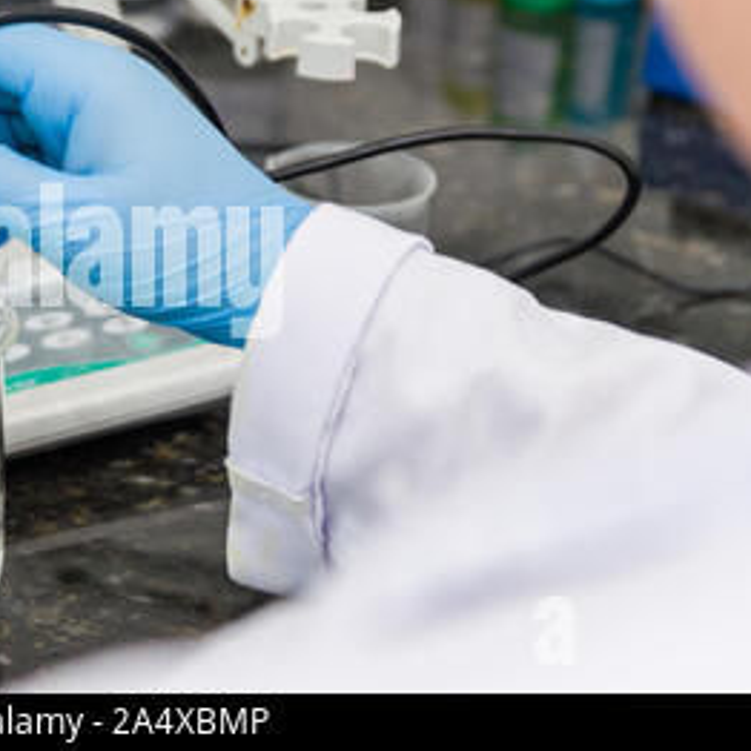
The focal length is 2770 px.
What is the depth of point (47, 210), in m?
0.86
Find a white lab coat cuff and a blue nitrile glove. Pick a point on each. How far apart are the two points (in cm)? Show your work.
White lab coat cuff: at (302, 391), depth ≈ 84.5 cm
Blue nitrile glove: at (98, 179), depth ≈ 87.2 cm
Gap across the image ≈ 9.1 cm
Depth gap = 87.2 - 84.5 = 2.7 cm
Distance = sqrt(gap across the image^2 + depth gap^2) = sqrt(9.1^2 + 2.7^2) = 9.5 cm
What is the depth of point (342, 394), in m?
0.84
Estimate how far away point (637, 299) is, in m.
1.08
